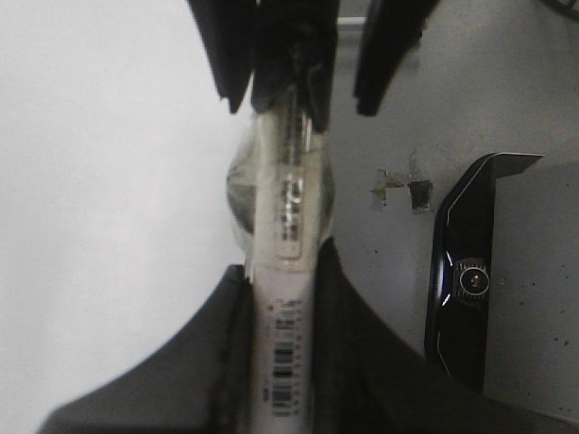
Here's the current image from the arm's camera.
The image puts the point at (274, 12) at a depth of 9.7 centimetres.
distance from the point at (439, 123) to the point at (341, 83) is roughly 24.9 centimetres
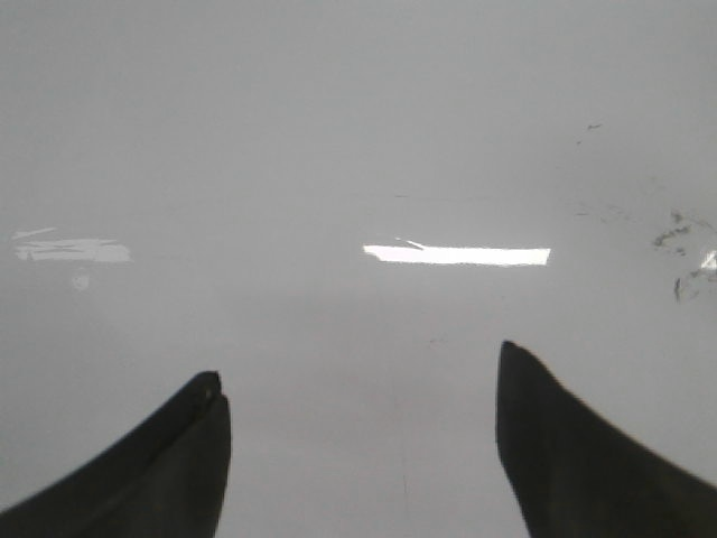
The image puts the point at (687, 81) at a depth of 37.3 centimetres.
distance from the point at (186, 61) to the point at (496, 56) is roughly 22.0 centimetres
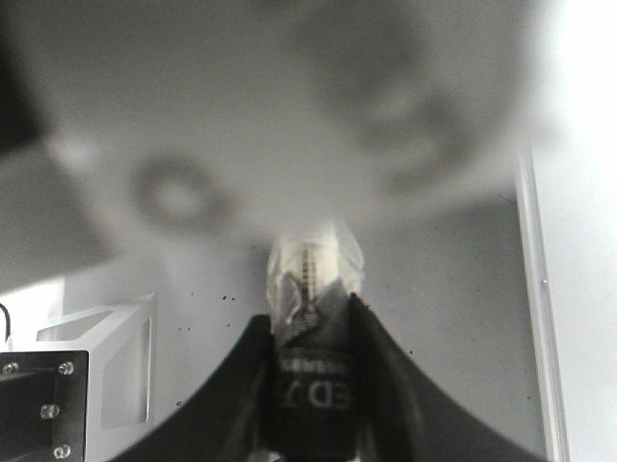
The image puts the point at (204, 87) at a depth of 14.2 centimetres.
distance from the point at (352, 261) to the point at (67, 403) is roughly 28.2 centimetres
